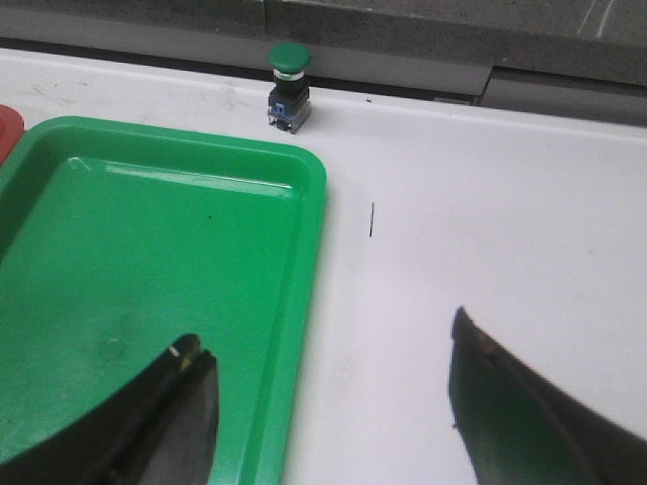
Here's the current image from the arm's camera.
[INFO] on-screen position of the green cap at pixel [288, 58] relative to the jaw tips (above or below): Above
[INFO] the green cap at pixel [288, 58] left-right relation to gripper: Left
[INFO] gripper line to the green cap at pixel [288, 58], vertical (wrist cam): 59 mm up
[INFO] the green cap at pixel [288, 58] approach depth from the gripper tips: 366 mm
